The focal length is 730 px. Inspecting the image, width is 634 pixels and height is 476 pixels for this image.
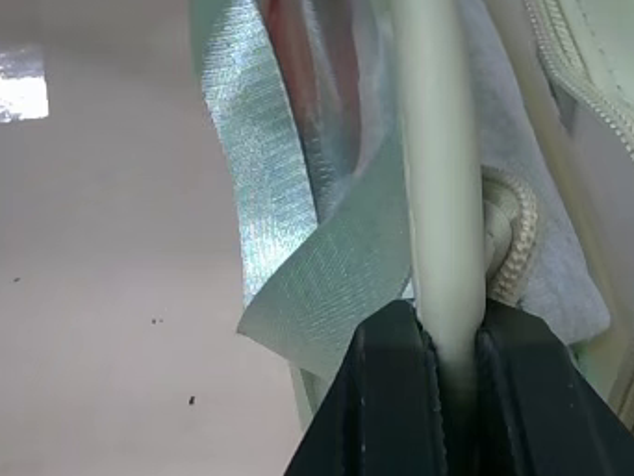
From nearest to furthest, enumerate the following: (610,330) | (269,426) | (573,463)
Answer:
1. (573,463)
2. (610,330)
3. (269,426)

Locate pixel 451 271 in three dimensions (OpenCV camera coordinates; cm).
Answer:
(1.5, 0.4, 8.2)

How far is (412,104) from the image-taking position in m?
0.088

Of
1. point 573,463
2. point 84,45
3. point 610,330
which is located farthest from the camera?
point 84,45

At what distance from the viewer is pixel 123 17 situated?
31.6 cm

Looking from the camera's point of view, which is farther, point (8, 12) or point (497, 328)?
point (8, 12)

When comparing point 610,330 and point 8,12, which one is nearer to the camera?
point 610,330

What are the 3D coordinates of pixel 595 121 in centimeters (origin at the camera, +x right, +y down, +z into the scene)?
(3.9, -1.6, 10.0)

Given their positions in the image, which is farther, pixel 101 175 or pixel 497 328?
pixel 101 175

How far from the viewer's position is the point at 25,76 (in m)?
0.300

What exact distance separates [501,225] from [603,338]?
2.3cm

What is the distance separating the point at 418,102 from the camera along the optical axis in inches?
3.45

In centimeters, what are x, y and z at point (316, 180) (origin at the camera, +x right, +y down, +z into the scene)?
(0.0, -1.3, 17.3)

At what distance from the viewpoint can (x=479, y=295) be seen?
83 mm

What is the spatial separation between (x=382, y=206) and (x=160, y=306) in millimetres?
161

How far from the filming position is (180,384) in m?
0.237

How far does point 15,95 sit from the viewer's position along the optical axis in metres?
0.295

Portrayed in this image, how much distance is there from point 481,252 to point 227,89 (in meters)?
0.153

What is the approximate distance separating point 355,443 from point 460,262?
0.025 metres

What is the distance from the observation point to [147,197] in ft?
0.891

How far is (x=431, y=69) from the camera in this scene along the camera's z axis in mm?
88

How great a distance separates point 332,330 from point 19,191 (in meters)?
0.180
